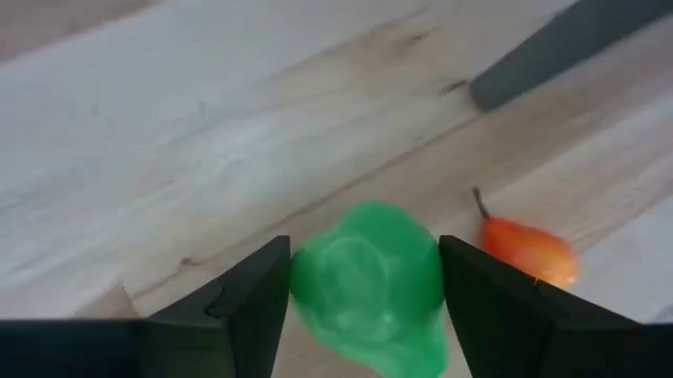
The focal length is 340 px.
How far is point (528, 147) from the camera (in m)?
0.152
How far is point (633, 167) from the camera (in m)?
0.160
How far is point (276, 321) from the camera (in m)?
0.086
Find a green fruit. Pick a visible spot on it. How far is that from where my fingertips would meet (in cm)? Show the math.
Where the fingertips would meet: at (370, 251), depth ≈ 11.0 cm
Green fruit: at (368, 275), depth ≈ 8.7 cm
Forward = object depth - fingertip depth = 8.7 - 11.0 = -2.3 cm
Right of the fingertips ≈ -0.2 cm
Down from the fingertips ≈ 0.2 cm
Distance = √(forward² + right² + down²) = √((-2.3)² + (-0.2)² + 0.2²) = 2.3 cm
